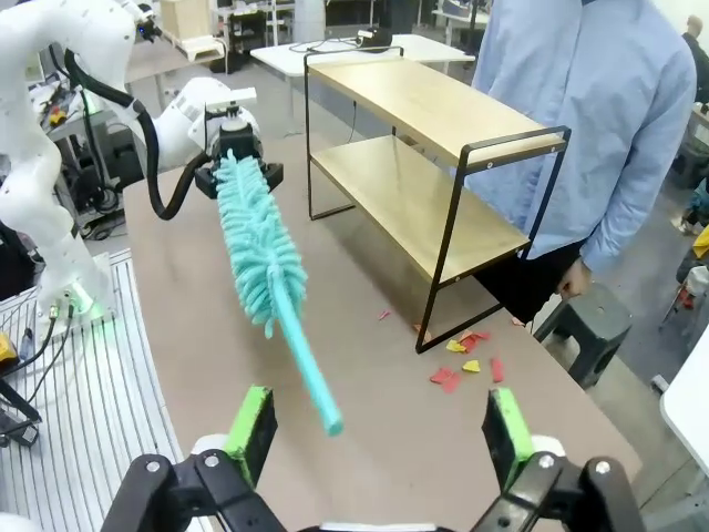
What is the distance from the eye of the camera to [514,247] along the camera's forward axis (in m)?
0.58

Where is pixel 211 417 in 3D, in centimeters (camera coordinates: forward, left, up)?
(54.0, 21.0, -20.9)

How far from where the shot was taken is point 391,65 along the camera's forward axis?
632 millimetres

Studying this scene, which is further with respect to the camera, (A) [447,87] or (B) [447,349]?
(B) [447,349]

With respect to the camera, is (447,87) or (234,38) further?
(234,38)

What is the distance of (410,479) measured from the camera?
1.602ft

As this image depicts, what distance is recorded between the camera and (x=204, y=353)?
62.0cm

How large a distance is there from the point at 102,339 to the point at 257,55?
174.6 centimetres

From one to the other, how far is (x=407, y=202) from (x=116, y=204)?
2140 millimetres

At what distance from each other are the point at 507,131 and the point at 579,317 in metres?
1.01

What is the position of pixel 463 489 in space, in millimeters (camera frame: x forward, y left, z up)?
(476, -149, -290)

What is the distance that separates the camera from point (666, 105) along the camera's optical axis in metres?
0.48

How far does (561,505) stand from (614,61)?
686 millimetres

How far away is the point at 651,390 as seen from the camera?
139.9 cm

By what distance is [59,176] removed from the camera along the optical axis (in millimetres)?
1872

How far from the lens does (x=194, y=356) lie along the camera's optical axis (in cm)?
61.5

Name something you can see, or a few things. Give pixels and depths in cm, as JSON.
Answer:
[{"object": "scraps", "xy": [470, 365], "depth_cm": 61.3}]

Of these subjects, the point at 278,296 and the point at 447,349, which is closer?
the point at 278,296
